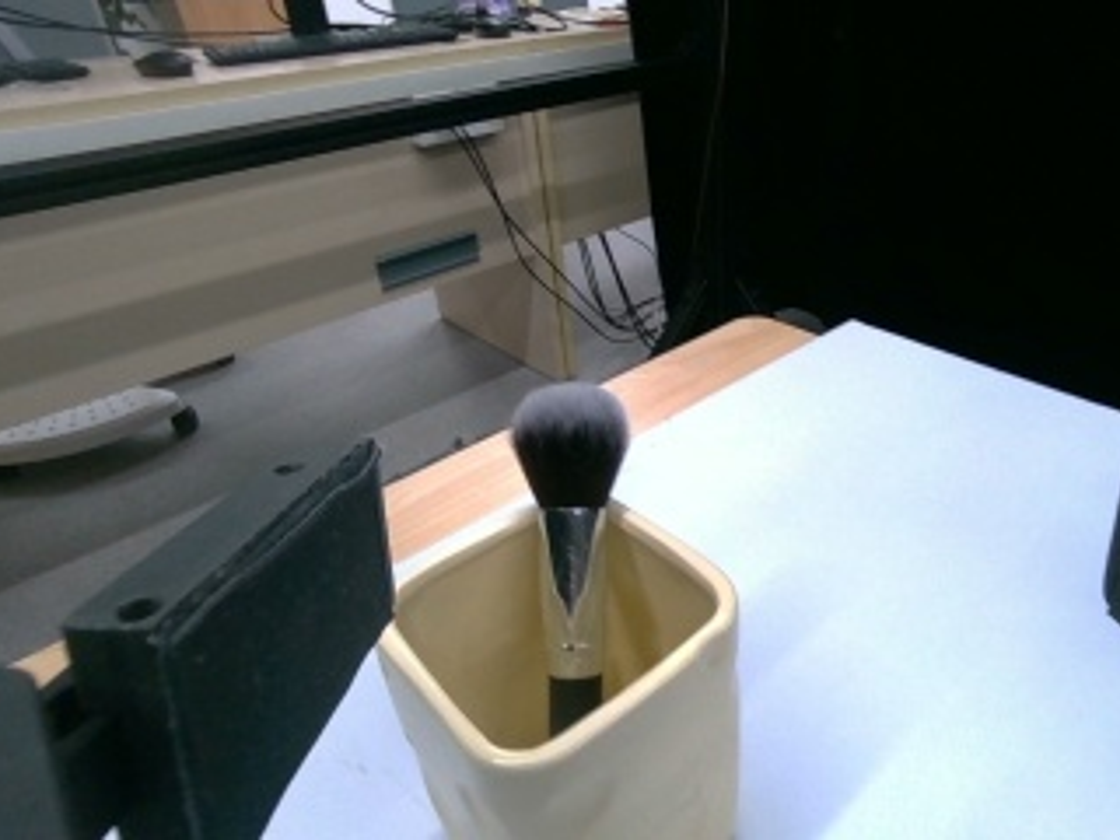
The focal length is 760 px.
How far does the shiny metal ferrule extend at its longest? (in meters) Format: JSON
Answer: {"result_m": 0.052}
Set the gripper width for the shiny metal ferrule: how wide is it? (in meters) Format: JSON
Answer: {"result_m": 0.017}
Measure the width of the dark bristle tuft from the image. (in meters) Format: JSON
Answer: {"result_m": 0.034}
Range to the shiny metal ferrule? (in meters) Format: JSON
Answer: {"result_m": 0.225}
